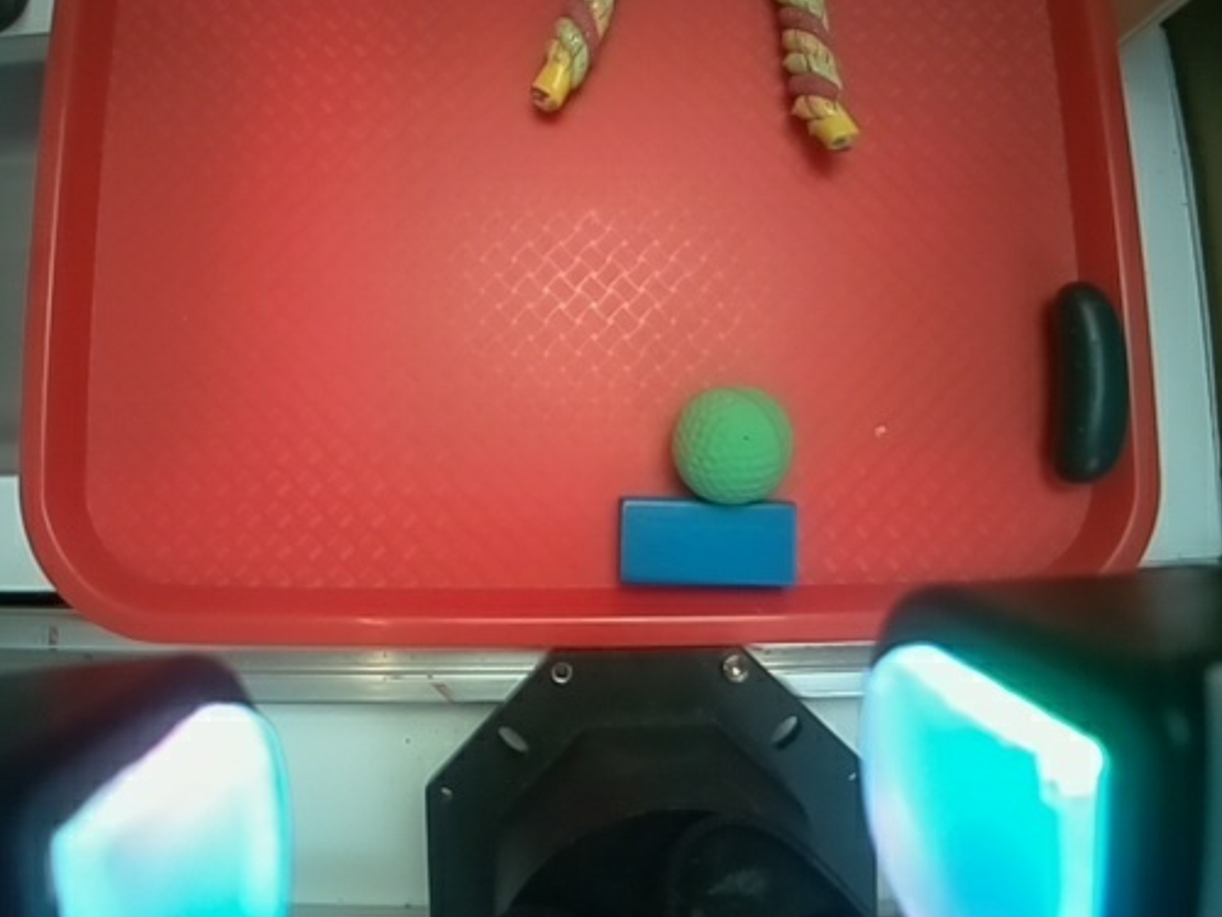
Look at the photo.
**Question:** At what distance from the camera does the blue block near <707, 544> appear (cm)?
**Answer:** Roughly 28.4 cm

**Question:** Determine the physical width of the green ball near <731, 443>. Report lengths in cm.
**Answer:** Roughly 4.2 cm

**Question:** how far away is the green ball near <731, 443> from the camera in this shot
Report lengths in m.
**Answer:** Roughly 0.279 m

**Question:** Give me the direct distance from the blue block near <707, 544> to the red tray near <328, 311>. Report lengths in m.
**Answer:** Roughly 0.163 m

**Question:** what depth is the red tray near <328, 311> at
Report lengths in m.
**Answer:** Roughly 0.300 m

